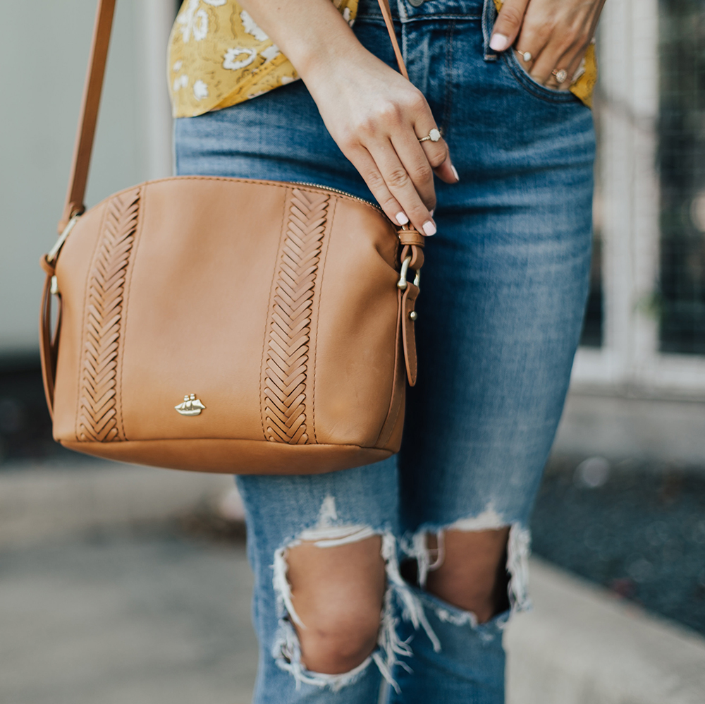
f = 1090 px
the distressed knee hole @ (337, 603) physical width	11 cm
the woven braid detail @ (293, 320) physical width	3 cm
camera-to-woven braid detail @ (293, 320) distance	75 cm
the woven braid detail @ (293, 320) len	17 cm
lens-to-distressed knee hole @ (337, 603) distance	81 cm
